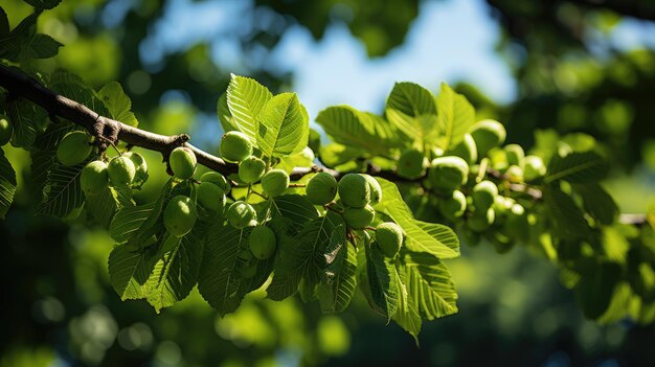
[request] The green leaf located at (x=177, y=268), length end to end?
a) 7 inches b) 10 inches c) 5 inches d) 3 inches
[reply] d
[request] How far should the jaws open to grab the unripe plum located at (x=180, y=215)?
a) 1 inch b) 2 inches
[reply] a
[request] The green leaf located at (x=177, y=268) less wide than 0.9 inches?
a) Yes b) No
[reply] b
